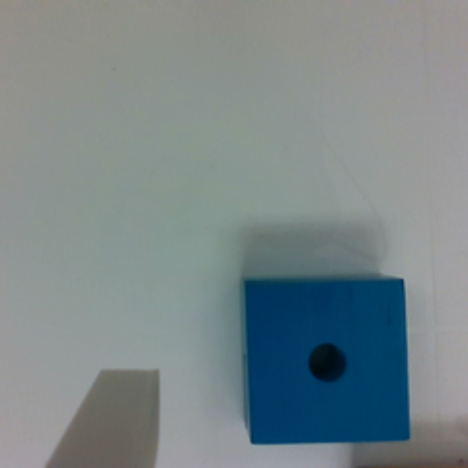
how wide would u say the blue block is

0.069 meters.

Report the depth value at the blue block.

0.272 meters.

